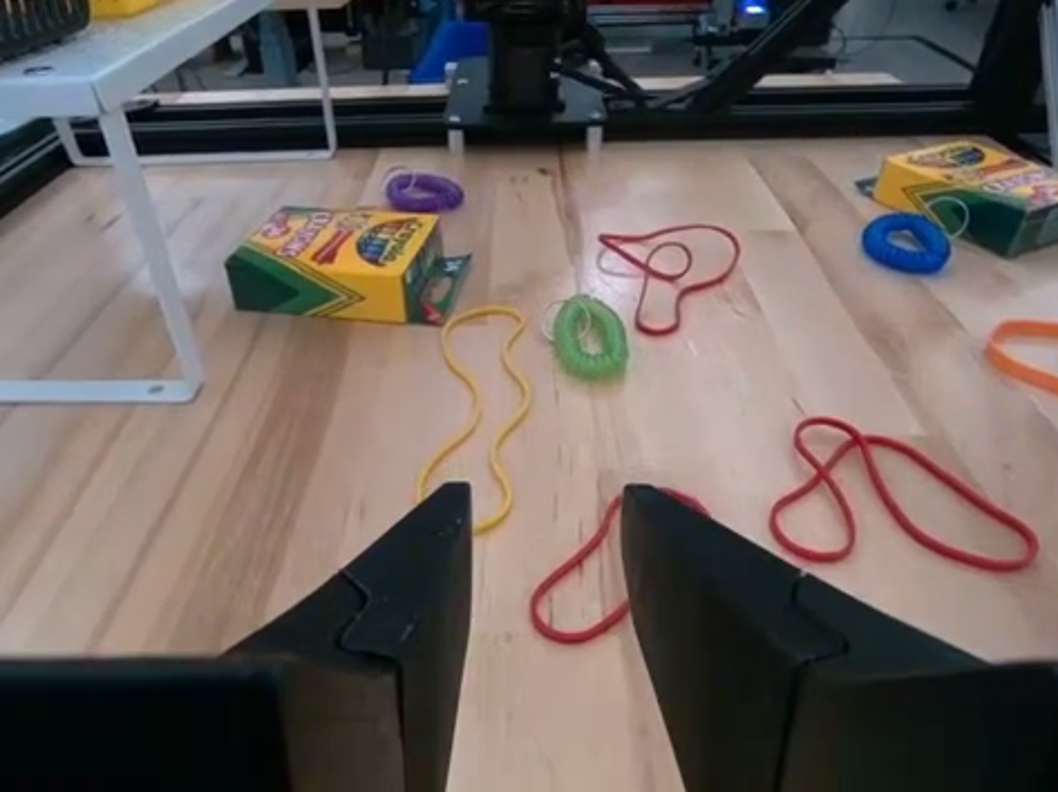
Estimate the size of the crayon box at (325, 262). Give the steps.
True size ≈ 11.8 cm
Edge pixels: (229, 256), (453, 270)
Apparent size = √((453 − 229)² + (270 − 256)²) = 224 px
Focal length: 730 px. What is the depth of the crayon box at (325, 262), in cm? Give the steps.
Distance from the camera = focal length × true size ÷ apparent size = 730 × 11.8 ÷ 224 = 38.5 cm
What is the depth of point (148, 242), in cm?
28.0
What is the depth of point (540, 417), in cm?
30.5
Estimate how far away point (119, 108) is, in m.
0.254
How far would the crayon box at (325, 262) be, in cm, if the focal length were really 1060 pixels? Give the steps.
Distance from the camera = focal length × true size ÷ apparent size = 1060 × 11.8 ÷ 224 = 55.8 cm
